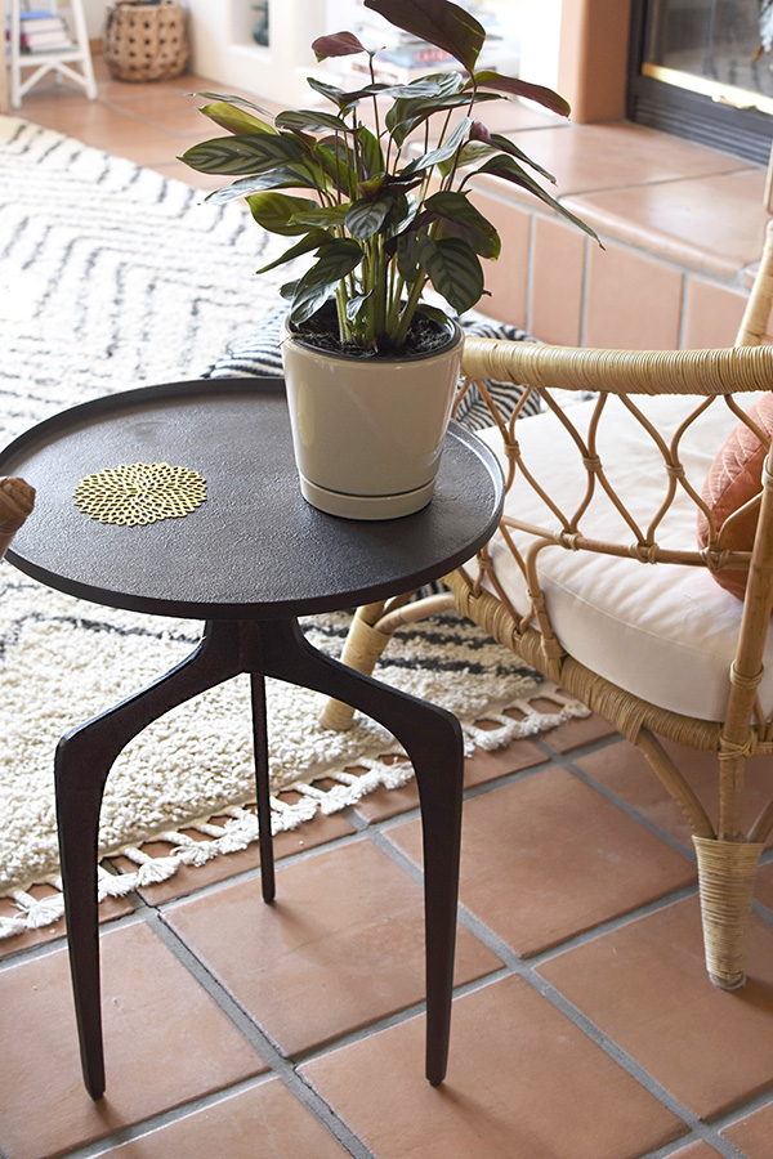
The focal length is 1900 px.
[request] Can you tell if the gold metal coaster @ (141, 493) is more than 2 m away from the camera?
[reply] Nope
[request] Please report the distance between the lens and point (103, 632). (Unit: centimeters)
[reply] 233.6 cm, roughly.
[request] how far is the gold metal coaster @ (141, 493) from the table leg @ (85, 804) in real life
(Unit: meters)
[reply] I'd say 0.267 m.
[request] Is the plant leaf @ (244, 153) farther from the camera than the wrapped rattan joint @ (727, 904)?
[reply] Nope
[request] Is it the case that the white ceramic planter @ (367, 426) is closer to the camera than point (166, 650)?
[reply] Yep
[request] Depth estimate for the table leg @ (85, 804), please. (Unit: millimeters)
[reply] It's roughly 1524 mm from the lens.
